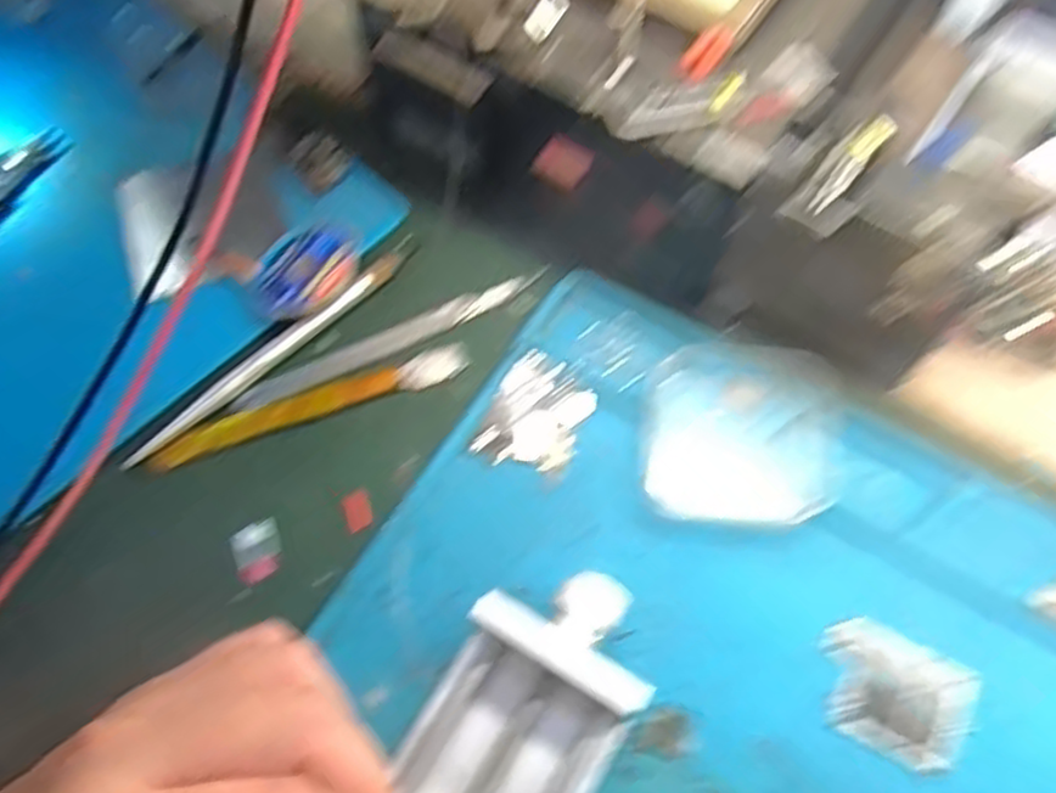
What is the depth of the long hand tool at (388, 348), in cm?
34.1
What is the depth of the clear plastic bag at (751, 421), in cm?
31.4
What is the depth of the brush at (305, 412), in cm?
33.0
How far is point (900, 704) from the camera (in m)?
0.272
